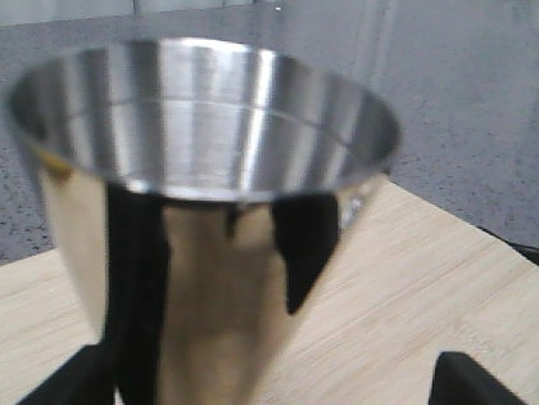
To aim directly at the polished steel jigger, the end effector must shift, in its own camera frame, up.
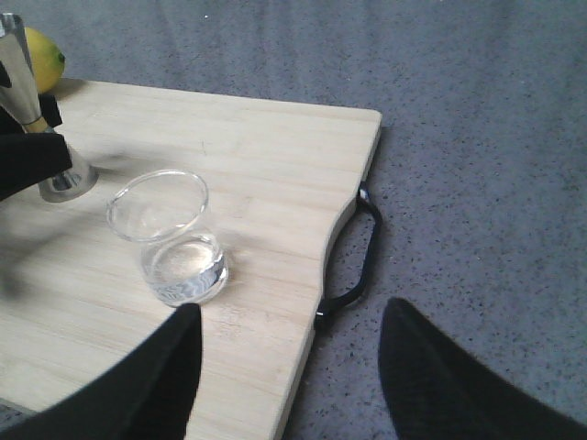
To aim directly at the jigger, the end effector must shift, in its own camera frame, up.
